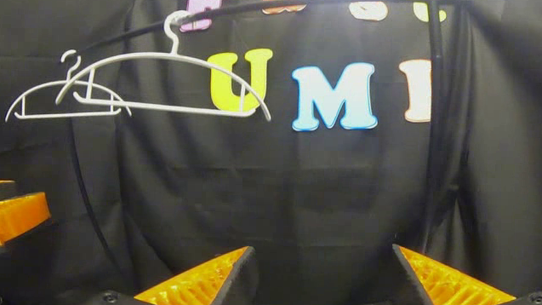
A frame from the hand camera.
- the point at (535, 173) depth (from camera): 21.5 inches
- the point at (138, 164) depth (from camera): 46.3 inches
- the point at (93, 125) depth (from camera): 38.7 inches
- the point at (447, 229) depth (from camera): 37.0 inches
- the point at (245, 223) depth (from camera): 42.9 inches
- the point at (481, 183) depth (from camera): 29.6 inches
